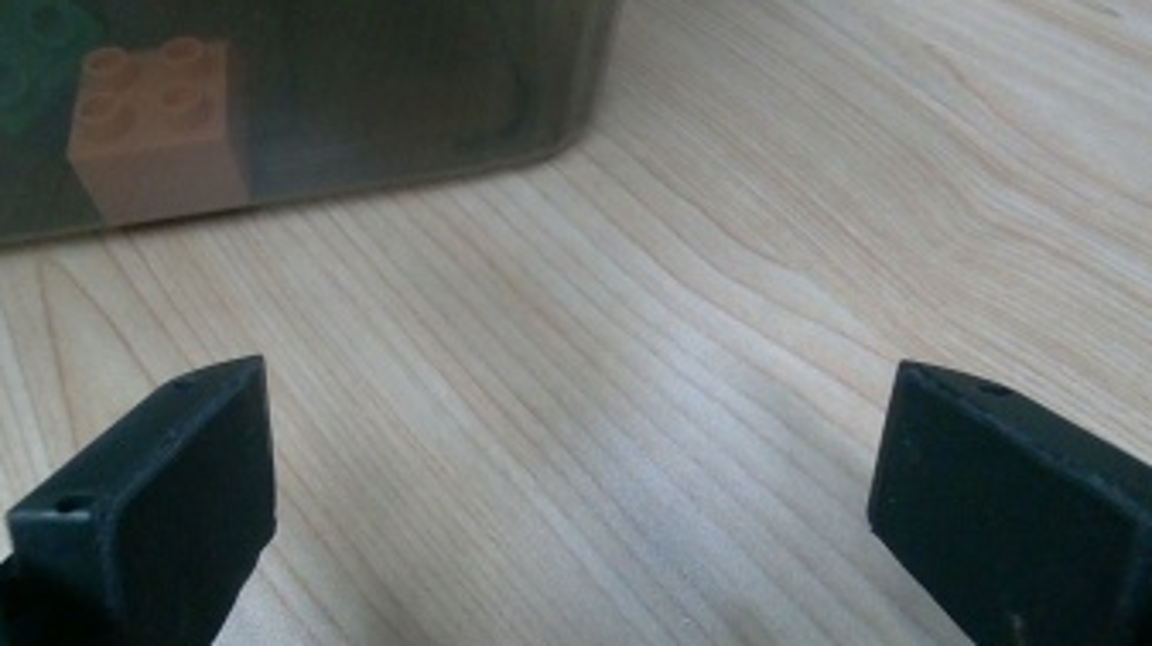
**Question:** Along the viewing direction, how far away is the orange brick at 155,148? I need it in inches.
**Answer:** approximately 6in

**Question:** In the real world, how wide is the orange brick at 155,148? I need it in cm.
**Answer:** approximately 3cm

